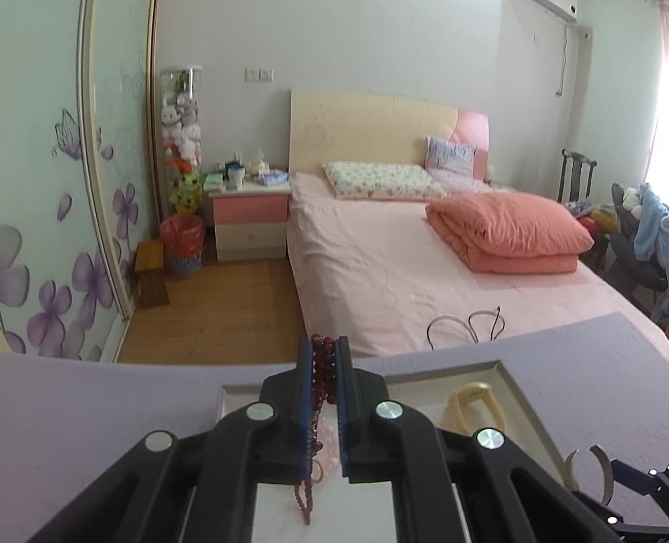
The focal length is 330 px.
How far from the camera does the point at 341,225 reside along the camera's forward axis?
1476 mm

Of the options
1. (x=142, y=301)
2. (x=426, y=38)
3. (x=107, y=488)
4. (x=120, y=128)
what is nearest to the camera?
(x=107, y=488)

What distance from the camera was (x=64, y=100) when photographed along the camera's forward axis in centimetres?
74.0

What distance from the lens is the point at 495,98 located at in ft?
6.906

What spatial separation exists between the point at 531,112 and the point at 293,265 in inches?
94.21

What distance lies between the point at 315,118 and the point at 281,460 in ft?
6.810

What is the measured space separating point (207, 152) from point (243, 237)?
2.028ft

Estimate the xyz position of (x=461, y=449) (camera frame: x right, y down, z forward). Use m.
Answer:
(0.032, 0.044, 0.068)

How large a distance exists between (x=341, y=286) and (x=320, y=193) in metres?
0.839

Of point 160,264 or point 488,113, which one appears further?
point 488,113

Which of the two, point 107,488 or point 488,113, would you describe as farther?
point 488,113

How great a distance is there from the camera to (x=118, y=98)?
3.802ft

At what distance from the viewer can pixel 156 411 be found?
0.293 meters

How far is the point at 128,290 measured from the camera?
56.00 inches

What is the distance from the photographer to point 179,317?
4.831 ft

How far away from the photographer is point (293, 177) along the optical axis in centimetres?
195.6

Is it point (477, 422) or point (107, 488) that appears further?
point (477, 422)

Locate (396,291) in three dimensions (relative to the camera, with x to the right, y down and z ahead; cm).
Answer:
(20.5, 6.6, 106.9)

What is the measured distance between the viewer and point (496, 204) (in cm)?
128.3

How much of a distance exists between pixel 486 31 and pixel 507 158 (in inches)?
43.24

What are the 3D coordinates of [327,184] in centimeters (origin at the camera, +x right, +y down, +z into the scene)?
(-3.8, -51.4, 190.0)

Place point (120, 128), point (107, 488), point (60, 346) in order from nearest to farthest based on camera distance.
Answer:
point (107, 488), point (60, 346), point (120, 128)

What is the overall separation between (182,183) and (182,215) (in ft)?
0.656
